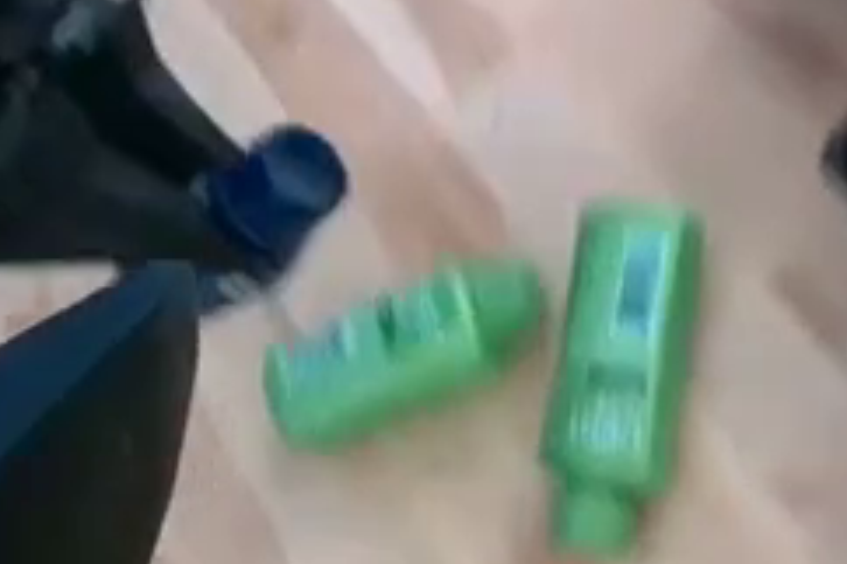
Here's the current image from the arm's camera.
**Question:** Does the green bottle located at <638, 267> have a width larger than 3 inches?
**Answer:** No

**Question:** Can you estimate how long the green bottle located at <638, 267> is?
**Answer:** close to 3.8 inches

